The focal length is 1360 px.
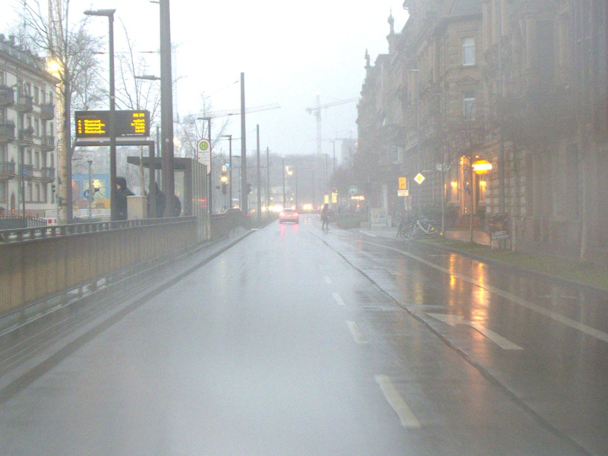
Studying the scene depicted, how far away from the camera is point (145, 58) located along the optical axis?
109 feet

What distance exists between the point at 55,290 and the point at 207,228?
24575 mm

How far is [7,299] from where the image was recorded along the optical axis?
1309 centimetres

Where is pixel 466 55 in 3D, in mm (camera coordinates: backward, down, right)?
(-70399, -8842, 8368)

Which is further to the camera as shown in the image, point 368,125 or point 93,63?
point 368,125

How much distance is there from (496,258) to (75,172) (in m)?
21.6

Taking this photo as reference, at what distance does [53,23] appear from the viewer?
21087 millimetres

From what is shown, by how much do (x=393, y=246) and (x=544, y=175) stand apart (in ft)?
55.1

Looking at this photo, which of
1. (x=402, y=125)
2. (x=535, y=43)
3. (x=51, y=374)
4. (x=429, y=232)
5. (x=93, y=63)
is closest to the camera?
(x=51, y=374)

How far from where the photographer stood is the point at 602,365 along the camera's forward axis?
148 ft

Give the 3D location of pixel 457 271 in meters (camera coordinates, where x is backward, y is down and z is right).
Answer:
(-71.16, 2.25, 7.99)

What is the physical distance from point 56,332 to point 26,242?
1254 mm

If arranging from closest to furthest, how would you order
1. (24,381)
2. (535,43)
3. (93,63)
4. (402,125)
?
(24,381)
(93,63)
(535,43)
(402,125)

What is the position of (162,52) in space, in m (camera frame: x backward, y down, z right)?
(-36.62, -4.71, -3.82)

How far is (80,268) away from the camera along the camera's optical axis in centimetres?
1766

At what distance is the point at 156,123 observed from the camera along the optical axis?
30.2m

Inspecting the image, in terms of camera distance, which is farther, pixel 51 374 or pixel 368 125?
pixel 368 125

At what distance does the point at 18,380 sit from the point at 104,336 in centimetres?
407

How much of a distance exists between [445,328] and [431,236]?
4833 mm

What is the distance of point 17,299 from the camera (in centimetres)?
1355

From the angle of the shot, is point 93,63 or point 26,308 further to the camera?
point 93,63

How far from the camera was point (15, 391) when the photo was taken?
10427mm

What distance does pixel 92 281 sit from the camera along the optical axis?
18.7 m
